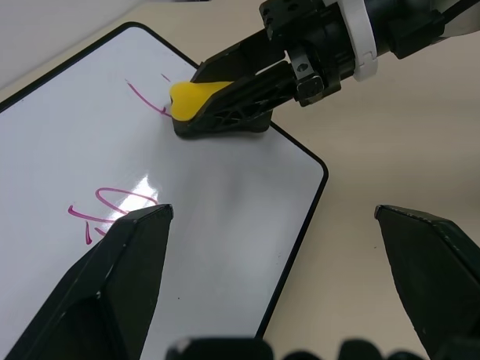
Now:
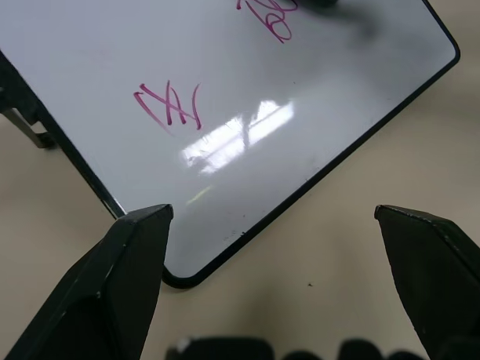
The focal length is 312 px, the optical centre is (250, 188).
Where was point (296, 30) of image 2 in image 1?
hidden
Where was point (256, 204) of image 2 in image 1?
out of view
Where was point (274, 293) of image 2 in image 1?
out of view
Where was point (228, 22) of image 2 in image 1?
hidden
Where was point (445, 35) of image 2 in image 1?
[310, 158]
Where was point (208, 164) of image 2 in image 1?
out of view
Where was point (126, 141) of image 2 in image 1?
out of view
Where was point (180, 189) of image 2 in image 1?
out of view
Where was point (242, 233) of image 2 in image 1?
out of view
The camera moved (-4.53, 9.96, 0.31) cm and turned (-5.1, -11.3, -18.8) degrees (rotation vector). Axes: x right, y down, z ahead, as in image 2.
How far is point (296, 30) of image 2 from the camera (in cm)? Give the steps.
Match in image 1: hidden, so can't triangulate
Depth: about 19.3 cm
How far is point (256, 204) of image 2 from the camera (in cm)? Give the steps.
Match in image 1: out of view, so can't triangulate
Depth: about 16.4 cm
